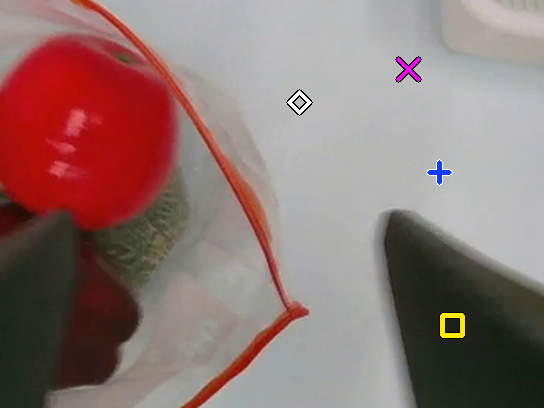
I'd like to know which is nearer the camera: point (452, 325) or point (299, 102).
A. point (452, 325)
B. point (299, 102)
A.

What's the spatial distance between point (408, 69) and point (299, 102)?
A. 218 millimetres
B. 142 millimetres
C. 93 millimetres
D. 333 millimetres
C.

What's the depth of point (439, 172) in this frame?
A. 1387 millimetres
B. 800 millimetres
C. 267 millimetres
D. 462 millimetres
D.

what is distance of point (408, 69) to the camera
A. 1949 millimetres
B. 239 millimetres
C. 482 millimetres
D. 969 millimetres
C.

